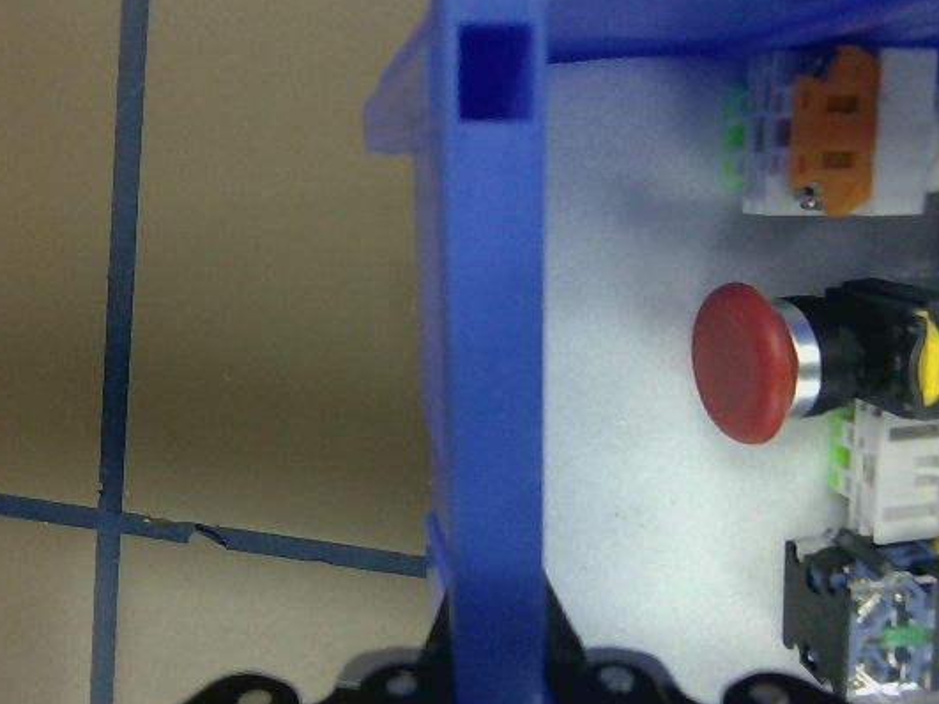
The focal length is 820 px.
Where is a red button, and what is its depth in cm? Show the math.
Pixel: (743, 358)
Edge pixels: (725, 284), (764, 441)
Apparent span = √((764 - 725)² + (441 - 284)²) = 162 px
Actual span ≈ 4.7 cm
Depth = focal length · actual span / apparent span = 820 · 4.7 / 162 = 23.8 cm
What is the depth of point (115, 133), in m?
0.303
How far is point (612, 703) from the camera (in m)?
0.106
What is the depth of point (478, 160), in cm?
9.6
